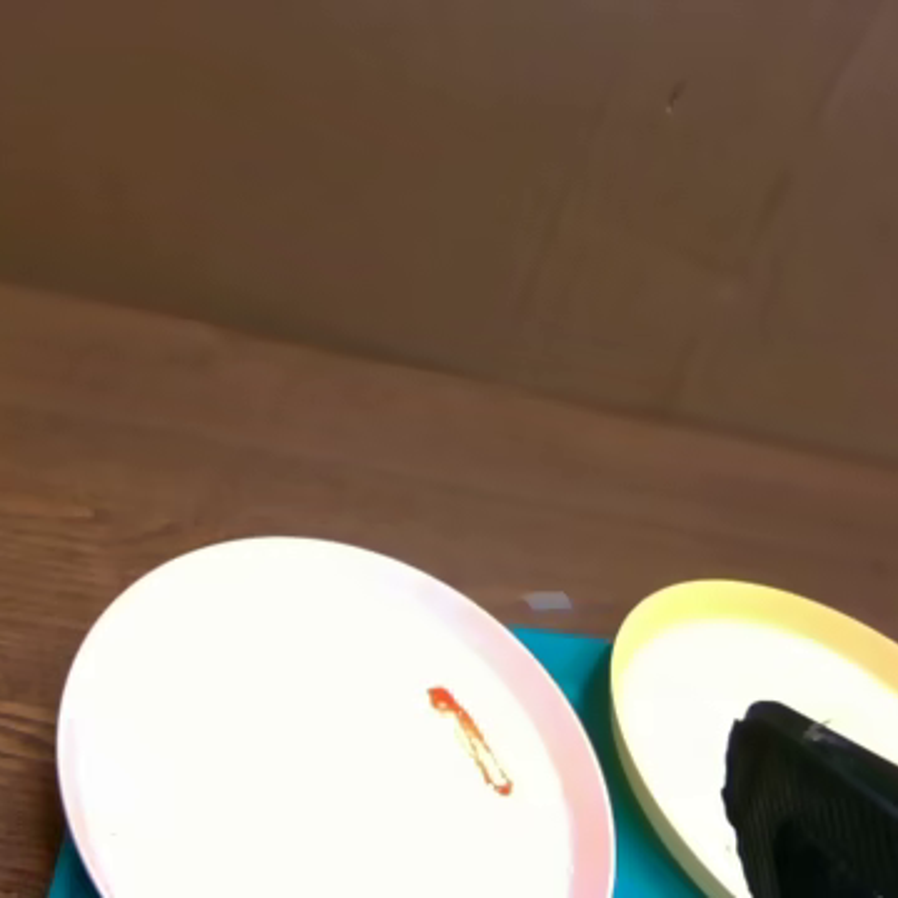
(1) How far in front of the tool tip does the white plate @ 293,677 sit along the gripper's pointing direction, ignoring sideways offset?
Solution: 164 millimetres
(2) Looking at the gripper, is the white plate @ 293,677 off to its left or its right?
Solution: left
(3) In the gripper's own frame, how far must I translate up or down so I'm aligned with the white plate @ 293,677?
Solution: down: 137 millimetres
